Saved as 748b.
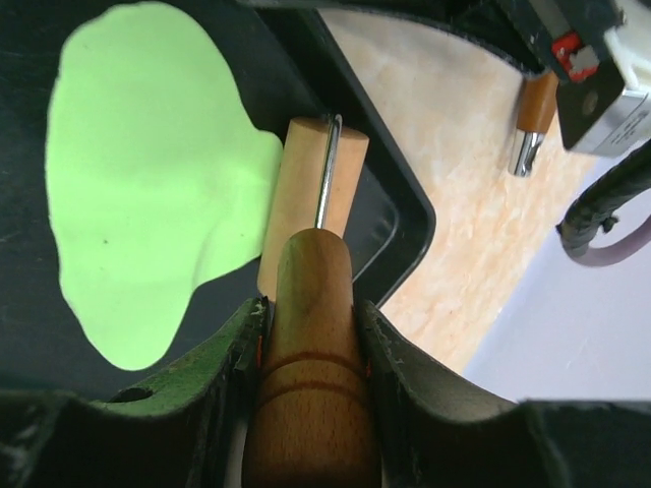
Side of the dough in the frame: left.
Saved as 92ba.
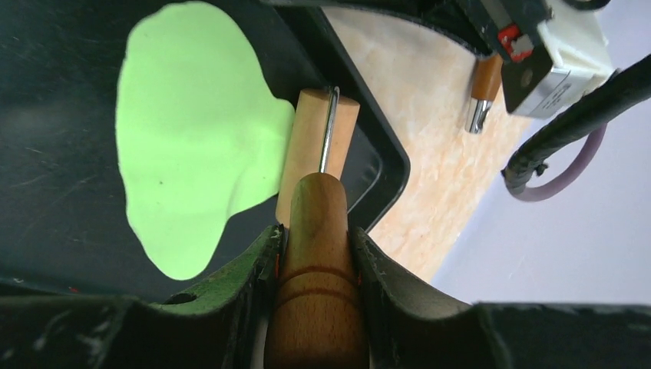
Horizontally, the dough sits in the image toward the left.
